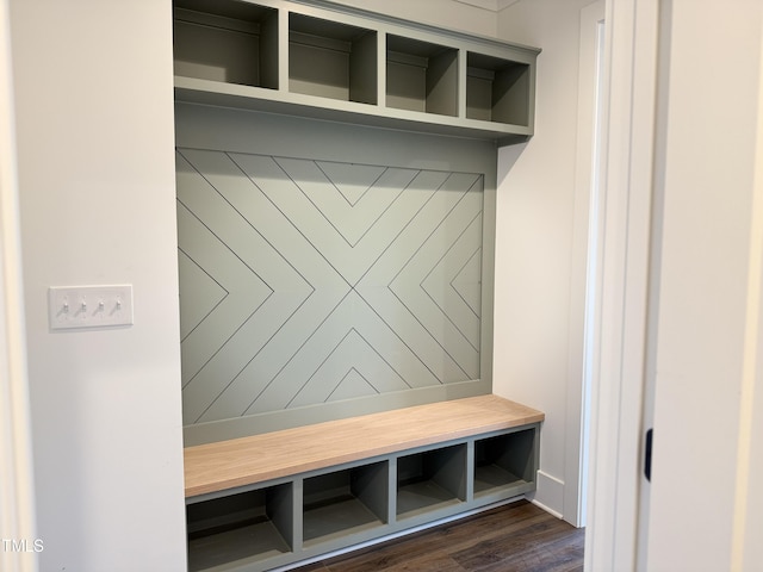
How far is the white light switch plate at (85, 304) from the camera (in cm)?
165.2
